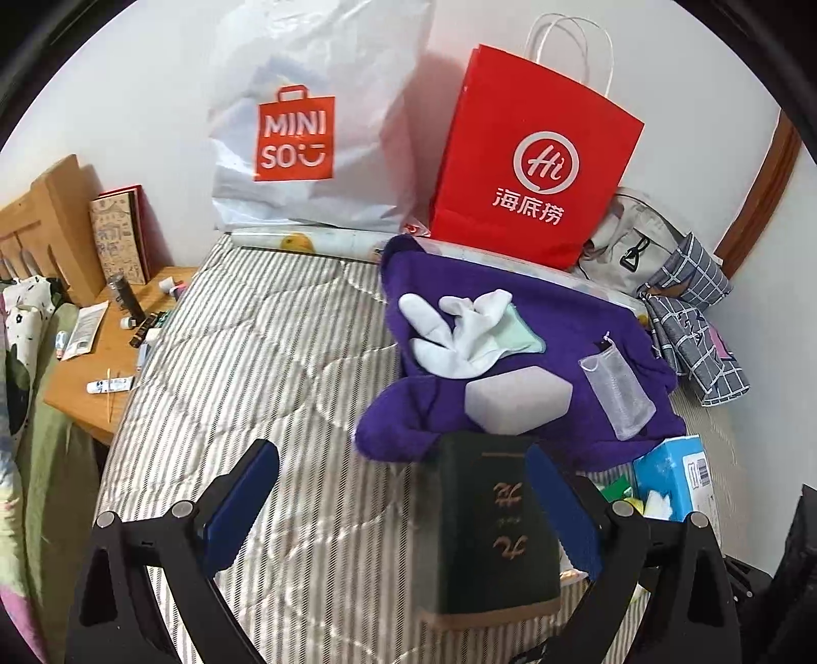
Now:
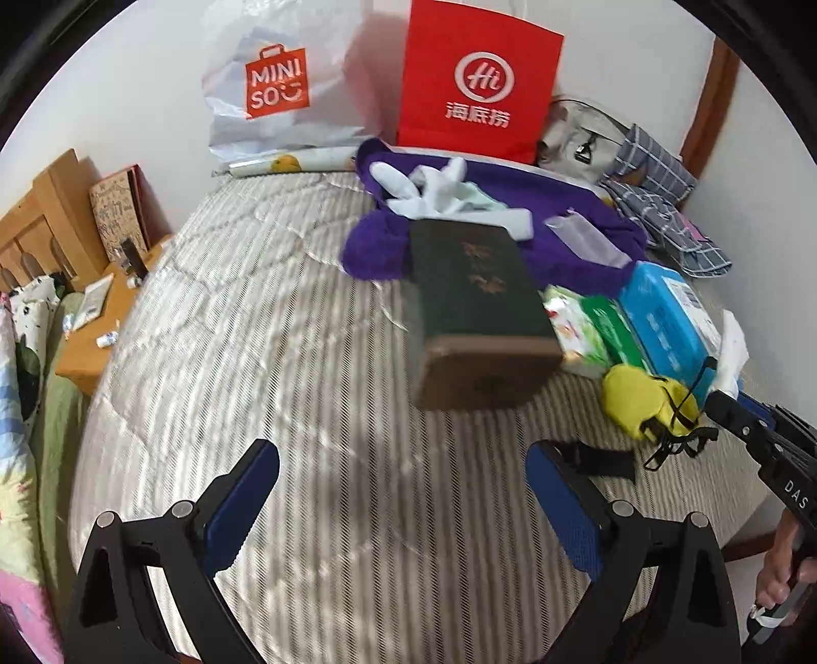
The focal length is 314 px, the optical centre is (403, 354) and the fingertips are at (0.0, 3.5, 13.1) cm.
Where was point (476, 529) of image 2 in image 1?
out of view
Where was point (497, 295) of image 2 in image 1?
[516, 558]
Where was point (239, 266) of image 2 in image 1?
[236, 410]
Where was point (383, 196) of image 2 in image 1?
[409, 335]
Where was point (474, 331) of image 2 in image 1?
[483, 610]
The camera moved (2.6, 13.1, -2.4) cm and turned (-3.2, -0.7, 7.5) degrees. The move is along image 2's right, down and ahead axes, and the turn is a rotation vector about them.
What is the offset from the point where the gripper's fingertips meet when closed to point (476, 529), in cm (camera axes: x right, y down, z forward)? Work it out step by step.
In image 1: out of view, so can't triangulate
Estimated depth ≈ 15.7 cm
Right of the camera ≈ 4.2 cm
Down from the camera ≈ 10.0 cm
Offset = (right, down, depth) − fingertips = (4.2, 10.0, 15.7) − (0.0, 3.5, 13.1) = (4.2, 6.5, 2.6) cm
Between the fingers? no
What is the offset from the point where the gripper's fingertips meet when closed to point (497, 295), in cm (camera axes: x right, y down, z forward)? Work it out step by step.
In image 1: (516, 558)
Lens distortion: too large to triangulate
Estimated depth ≈ 16.9 cm
Right of the camera ≈ 5.3 cm
Down from the camera ≈ -3.3 cm
Offset = (right, down, depth) − fingertips = (5.3, -3.3, 16.9) − (0.0, 3.5, 13.1) = (5.3, -6.8, 3.8) cm
Between the fingers? no
